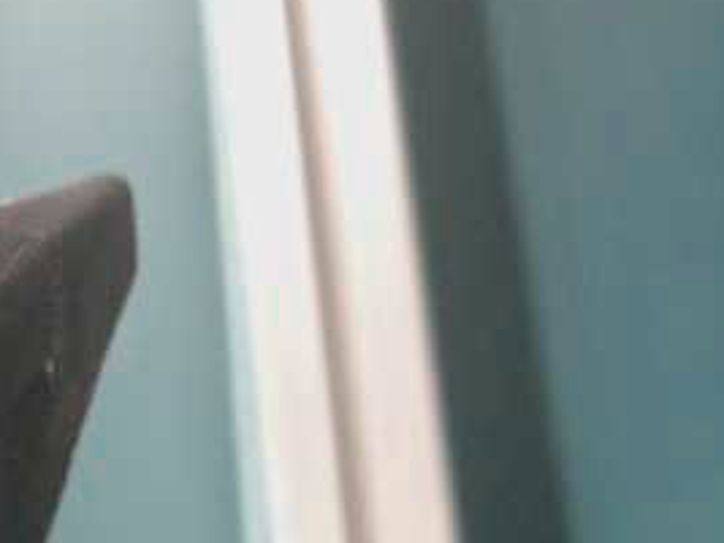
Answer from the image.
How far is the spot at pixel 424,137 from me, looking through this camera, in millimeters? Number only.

365

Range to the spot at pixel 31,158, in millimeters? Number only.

373

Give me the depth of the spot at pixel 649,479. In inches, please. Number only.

13.7

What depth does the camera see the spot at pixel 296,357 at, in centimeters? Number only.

35.6

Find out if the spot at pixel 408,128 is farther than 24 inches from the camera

Nope

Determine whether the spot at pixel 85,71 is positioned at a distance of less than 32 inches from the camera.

Yep

